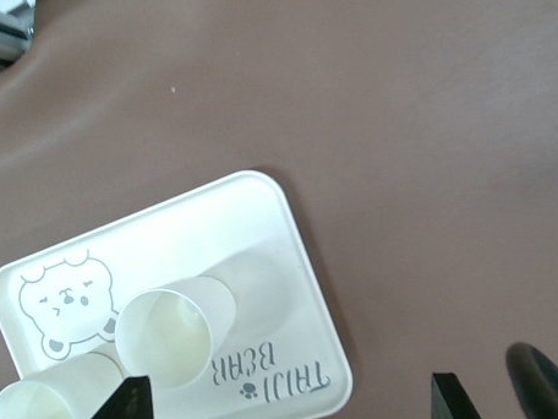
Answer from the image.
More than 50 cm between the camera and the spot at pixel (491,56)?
No.
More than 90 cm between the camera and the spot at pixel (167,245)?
No.
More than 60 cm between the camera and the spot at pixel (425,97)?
No.
